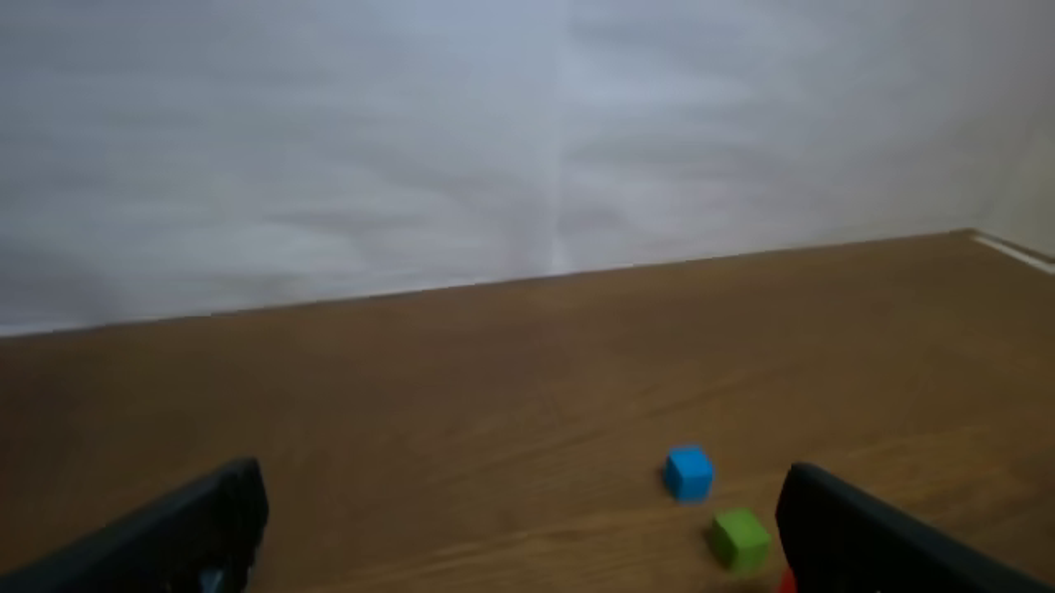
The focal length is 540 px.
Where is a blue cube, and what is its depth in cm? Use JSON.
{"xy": [689, 470], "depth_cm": 39.4}
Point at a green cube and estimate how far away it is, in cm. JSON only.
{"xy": [737, 536], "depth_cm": 34.7}
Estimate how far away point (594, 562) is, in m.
0.353
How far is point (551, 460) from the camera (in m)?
0.434
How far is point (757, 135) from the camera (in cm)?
72.4
